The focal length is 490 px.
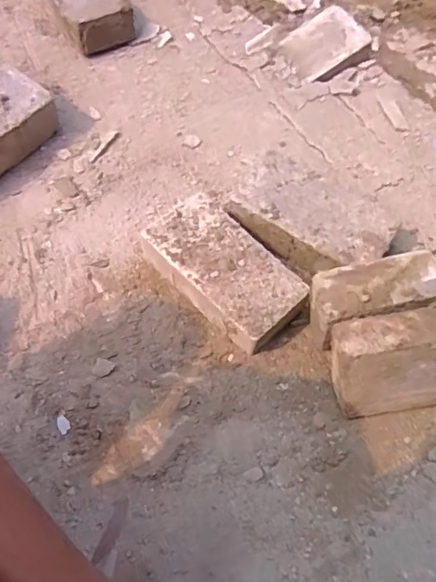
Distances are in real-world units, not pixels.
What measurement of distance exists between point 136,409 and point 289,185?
14.11 inches

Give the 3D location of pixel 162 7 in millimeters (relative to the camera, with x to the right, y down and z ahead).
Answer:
(-102, -504, 929)

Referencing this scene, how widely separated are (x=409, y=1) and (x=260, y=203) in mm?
705

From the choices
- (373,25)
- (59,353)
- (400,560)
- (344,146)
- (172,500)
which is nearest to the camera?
(400,560)

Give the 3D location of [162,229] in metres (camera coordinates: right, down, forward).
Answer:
(-0.072, -0.077, 0.640)

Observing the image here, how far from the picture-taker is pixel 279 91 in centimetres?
84.4

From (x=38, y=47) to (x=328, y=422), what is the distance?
0.77 m

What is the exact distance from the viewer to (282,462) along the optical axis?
0.55m

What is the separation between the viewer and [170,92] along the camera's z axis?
32.40 inches

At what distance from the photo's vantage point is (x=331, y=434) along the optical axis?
56.7 cm

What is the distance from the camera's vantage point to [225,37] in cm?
89.1

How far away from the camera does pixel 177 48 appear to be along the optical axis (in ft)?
2.88

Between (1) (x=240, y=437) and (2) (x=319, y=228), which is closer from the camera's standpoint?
(1) (x=240, y=437)

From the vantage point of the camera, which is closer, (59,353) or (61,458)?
(61,458)

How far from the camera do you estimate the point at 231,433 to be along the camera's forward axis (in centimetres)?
56.8

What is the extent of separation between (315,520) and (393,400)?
161mm

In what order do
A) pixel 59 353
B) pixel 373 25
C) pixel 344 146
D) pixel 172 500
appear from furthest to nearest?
pixel 373 25 > pixel 344 146 > pixel 59 353 > pixel 172 500

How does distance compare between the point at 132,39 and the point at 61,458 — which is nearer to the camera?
the point at 61,458

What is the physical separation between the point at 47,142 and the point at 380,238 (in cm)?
50.3

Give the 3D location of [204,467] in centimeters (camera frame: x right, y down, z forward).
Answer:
(-1.5, 20.3, 54.7)

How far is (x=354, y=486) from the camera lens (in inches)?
20.84

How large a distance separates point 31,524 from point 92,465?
31.6 cm

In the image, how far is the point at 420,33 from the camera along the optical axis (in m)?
1.03
